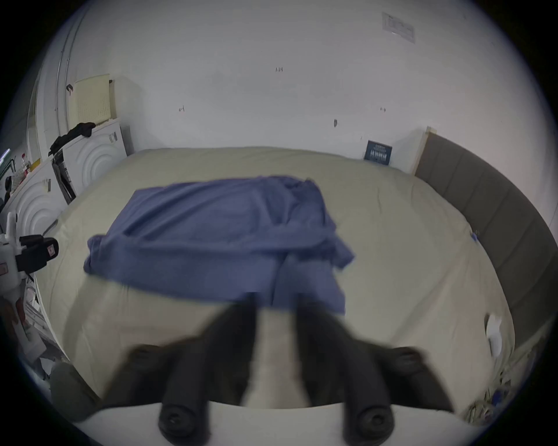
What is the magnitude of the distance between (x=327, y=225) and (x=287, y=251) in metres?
0.123

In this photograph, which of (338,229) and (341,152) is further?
(341,152)

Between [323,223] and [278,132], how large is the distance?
75.3 cm

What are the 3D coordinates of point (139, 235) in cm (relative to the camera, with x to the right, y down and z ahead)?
(-32.8, 2.8, 29.9)

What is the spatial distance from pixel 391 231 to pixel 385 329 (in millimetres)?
256

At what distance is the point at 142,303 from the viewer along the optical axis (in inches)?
7.70

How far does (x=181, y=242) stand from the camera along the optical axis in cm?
29.3

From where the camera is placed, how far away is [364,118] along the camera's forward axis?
0.746 m

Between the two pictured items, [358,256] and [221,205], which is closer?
[358,256]

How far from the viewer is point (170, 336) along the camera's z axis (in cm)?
16.8

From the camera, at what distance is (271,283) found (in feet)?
0.820

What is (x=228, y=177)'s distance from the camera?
53.4 cm

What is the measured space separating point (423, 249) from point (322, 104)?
85.3cm

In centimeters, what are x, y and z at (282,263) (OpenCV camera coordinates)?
(0.5, 6.8, 27.4)

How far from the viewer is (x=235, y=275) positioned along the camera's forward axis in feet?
0.842

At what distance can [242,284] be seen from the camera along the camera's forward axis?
24.7 centimetres

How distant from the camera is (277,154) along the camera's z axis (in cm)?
75.7

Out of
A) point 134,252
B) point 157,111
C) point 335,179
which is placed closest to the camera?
point 134,252

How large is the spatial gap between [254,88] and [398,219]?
945 mm

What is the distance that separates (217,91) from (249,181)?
75.8 centimetres

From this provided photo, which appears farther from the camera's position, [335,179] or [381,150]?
[381,150]

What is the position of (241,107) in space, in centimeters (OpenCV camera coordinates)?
(-21.6, -67.8, 79.4)

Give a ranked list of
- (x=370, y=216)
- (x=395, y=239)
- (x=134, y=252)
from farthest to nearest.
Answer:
(x=370, y=216)
(x=395, y=239)
(x=134, y=252)
